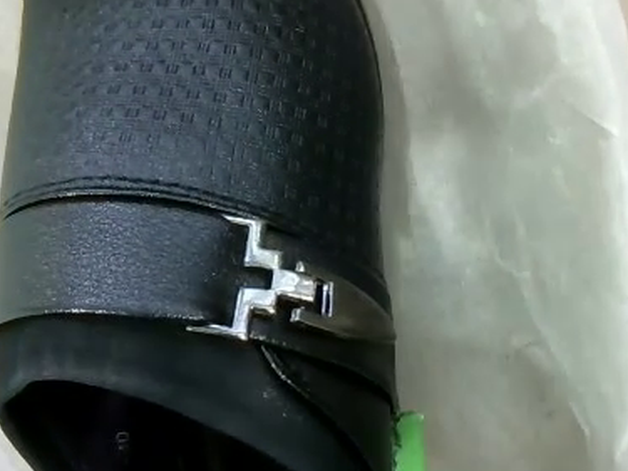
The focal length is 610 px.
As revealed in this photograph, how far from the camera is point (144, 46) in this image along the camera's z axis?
104mm

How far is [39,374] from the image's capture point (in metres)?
0.085

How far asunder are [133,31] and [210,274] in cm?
4.8

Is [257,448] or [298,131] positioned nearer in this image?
[257,448]

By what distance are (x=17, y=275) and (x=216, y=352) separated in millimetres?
37

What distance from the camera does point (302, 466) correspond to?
0.091m

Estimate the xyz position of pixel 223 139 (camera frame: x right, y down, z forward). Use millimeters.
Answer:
(-16, -16, 102)

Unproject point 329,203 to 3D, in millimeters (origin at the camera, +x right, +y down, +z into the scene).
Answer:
(3, -6, 111)

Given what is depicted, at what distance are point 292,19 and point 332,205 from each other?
3.8 centimetres

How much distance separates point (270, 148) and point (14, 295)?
0.051m

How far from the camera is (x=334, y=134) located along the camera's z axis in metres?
0.117

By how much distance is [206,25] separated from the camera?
0.107 meters

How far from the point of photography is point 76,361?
0.085 meters

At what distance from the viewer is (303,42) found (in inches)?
4.55

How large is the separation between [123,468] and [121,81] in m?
0.075

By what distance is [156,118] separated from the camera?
100mm

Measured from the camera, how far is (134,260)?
90 mm

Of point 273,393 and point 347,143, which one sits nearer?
point 273,393

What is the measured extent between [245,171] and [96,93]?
0.031 meters

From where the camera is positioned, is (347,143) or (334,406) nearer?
(334,406)

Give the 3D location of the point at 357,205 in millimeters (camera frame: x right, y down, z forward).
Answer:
(8, -6, 119)
